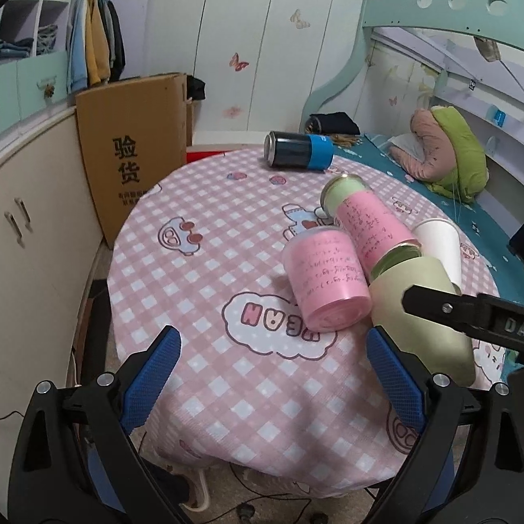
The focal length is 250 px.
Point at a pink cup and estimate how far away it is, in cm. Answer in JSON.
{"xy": [323, 268], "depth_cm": 18.2}
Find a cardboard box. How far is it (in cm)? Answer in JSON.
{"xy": [130, 122], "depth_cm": 72.8}
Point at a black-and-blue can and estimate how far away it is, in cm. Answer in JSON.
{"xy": [285, 150], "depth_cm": 37.9}
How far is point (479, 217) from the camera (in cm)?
117.6
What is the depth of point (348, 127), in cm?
139.7
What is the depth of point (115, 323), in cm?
17.5
